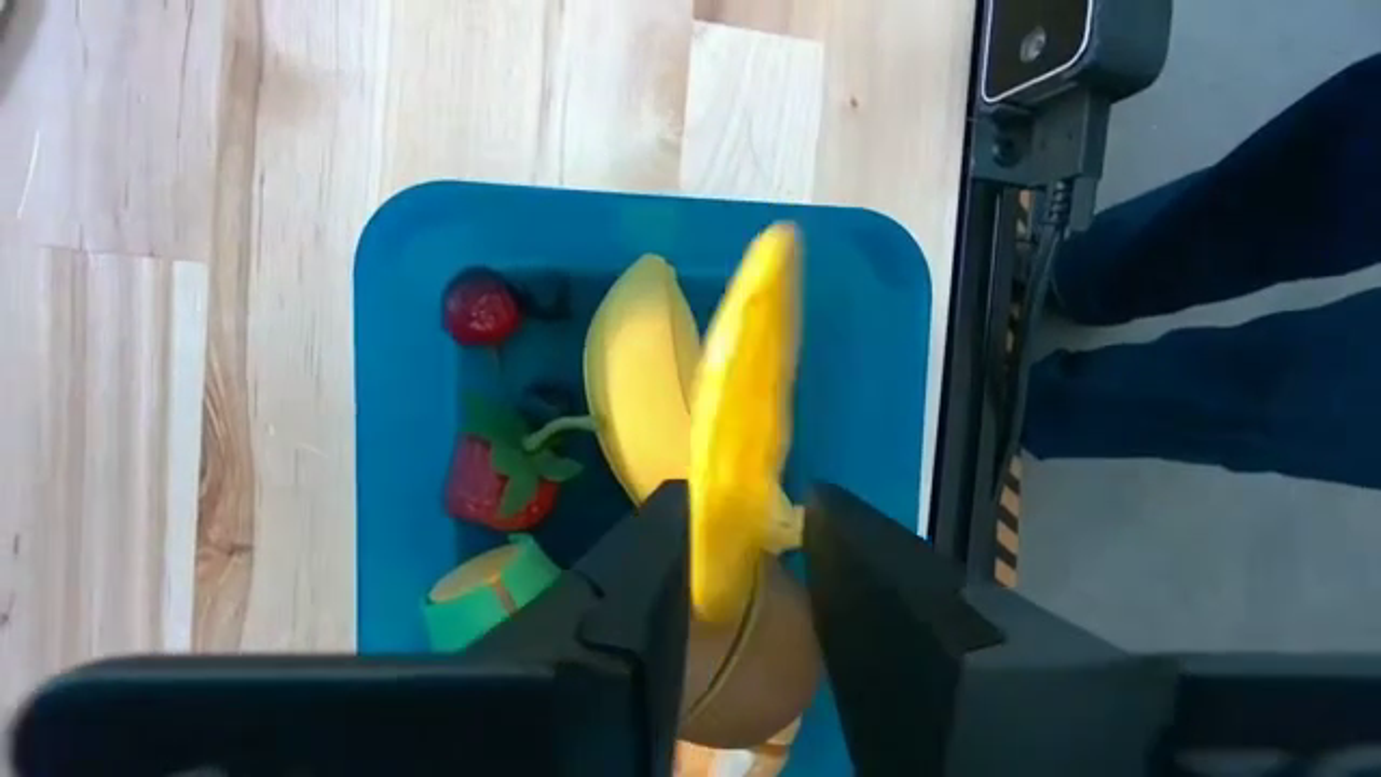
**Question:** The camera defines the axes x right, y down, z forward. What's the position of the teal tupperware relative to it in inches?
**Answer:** (1.7, -0.9, 7.0)

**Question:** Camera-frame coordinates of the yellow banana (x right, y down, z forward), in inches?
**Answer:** (-0.6, -0.1, 7.3)

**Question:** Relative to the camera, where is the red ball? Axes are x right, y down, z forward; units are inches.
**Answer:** (-2.3, -0.9, 7.6)

